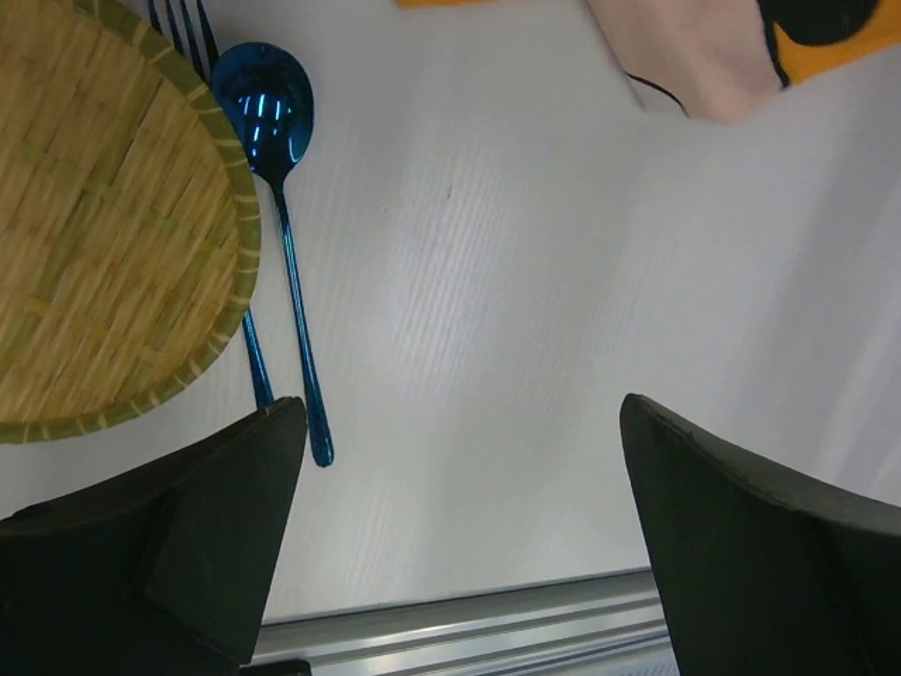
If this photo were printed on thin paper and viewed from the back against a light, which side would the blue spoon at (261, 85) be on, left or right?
Right
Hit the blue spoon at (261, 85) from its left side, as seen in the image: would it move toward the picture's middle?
Yes
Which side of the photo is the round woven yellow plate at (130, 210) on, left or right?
Left
